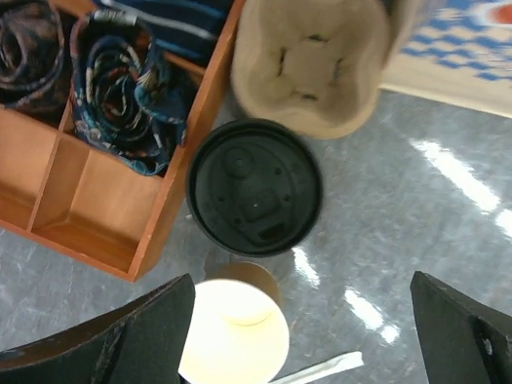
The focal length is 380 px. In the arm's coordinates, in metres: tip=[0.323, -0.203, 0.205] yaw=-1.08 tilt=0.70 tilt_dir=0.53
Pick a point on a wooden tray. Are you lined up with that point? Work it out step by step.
Wooden tray: pixel (62, 194)
Where the gripper would land if it went straight down: (308, 237)
Gap right in the picture ≈ -0.207 m
Gap up in the picture ≈ 0.022 m
Picture right, in the arm's axes = (cos(yaw), sin(yaw)) = (cos(-1.08), sin(-1.08)) = (0.471, -0.882)
Picture up, in the arm's axes = (-sin(yaw), cos(yaw)) = (0.882, 0.471)
Move = gap right × picture right + gap up × picture up = -0.207 × (0.471, -0.882) + 0.022 × (0.882, 0.471) = (-0.078, 0.193) m
Goal = tip + move = (0.323, -0.203) + (-0.078, 0.193) = (0.245, -0.010) m
Length of the move = √((-0.078)² + 0.193²) = 0.208 m
Lined up (within 0.02 m)? 0.208 ≥ 0.02, so no
